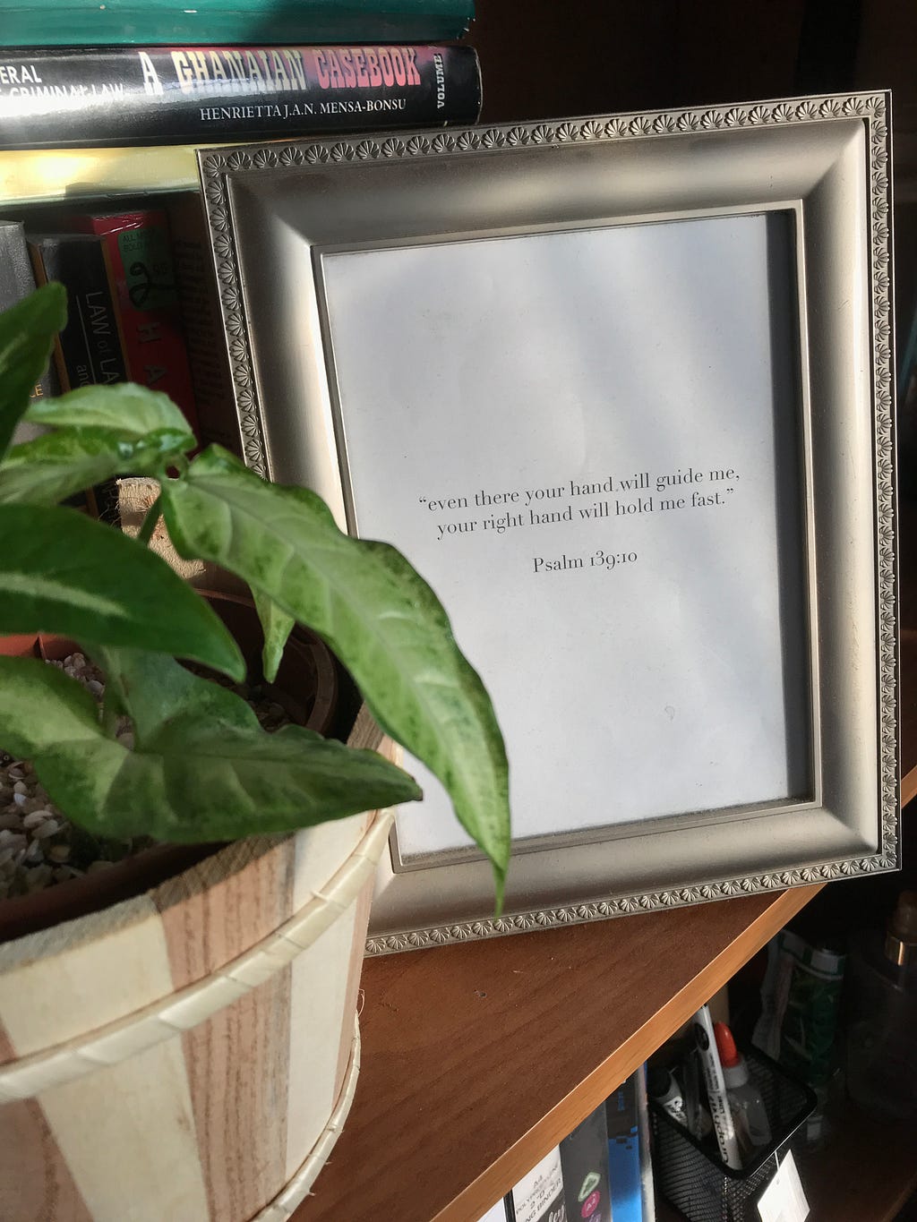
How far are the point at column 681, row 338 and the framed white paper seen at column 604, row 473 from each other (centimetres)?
Roughly 6.0 centimetres

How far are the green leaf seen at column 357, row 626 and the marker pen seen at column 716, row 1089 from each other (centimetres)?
Roughly 61.5 centimetres

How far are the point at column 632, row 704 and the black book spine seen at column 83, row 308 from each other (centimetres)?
Roughly 28.4 centimetres

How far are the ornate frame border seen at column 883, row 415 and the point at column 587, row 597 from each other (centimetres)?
Roughly 13.7 centimetres

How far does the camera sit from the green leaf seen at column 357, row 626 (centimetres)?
Roughly 37.1 centimetres

